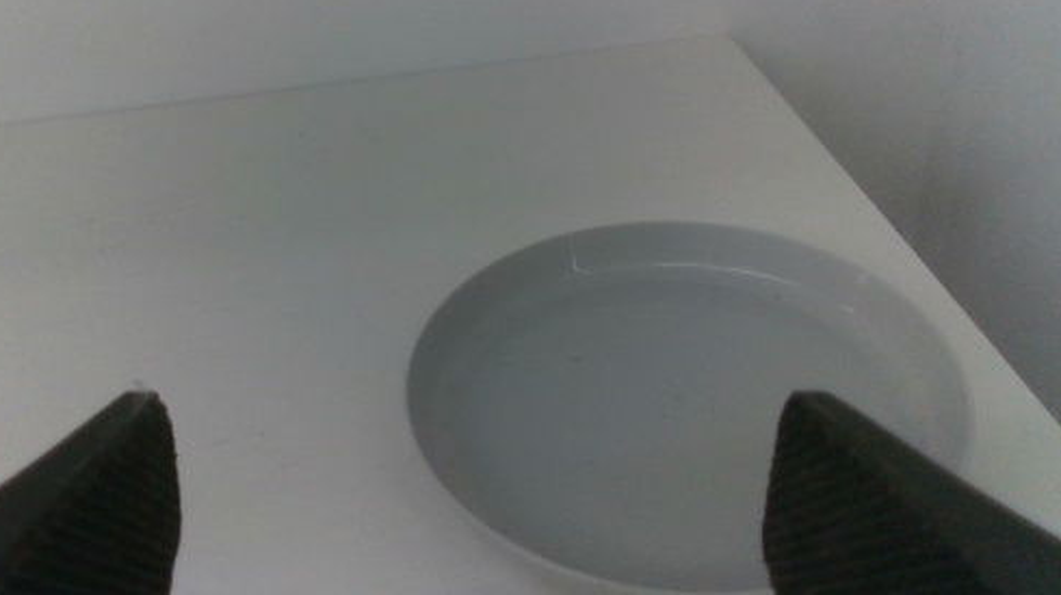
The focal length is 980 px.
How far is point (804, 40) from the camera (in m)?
0.637
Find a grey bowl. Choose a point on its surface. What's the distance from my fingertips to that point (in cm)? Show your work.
Where the fingertips would meet: at (466, 474), depth ≈ 11.9 cm
Grey bowl: at (693, 390), depth ≈ 35.8 cm
Ahead = object depth - fingertip depth = 35.8 - 11.9 = 23.9 cm
Right of the fingertips ≈ 9.8 cm
Down from the fingertips ≈ 3.4 cm
Total distance = √(ahead² + right² + down²) = √(23.9² + 9.8² + 3.4²) = 26.1 cm
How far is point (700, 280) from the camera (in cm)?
41.2
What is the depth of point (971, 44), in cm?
60.0
